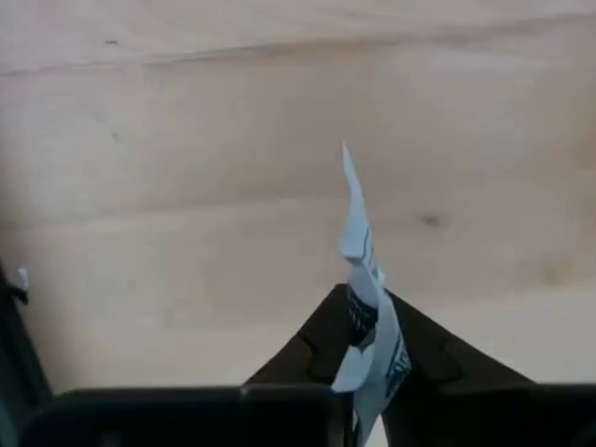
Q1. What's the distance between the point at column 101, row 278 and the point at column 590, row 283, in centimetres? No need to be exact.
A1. ~18 cm

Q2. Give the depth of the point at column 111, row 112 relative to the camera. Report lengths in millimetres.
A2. ~122 mm

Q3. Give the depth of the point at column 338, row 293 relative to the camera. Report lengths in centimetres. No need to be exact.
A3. ~10 cm

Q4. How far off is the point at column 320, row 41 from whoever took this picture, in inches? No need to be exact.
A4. ~5 in

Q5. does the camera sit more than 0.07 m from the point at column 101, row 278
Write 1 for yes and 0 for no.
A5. 1

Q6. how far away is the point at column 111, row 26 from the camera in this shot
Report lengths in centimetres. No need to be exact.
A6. ~11 cm

